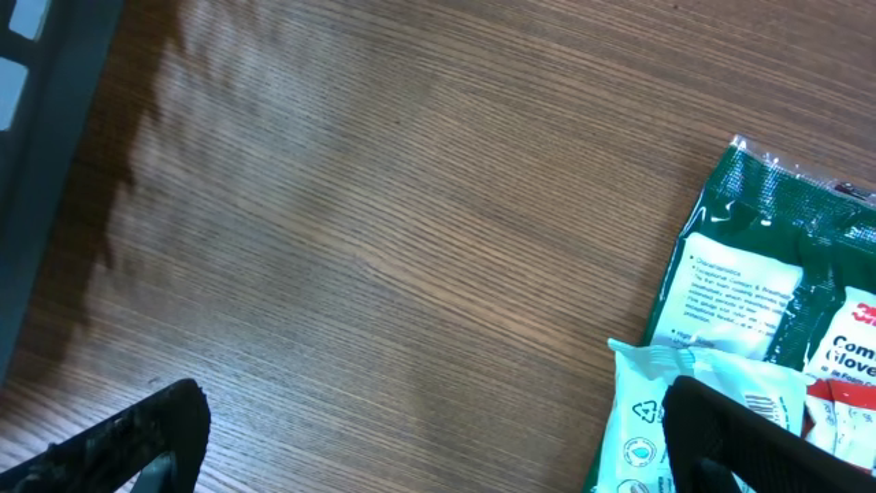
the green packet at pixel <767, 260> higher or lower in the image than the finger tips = higher
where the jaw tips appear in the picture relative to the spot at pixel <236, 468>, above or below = above
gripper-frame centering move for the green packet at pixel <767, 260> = right: 0.15m, then down: 0.02m
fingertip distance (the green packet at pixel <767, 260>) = 0.19m
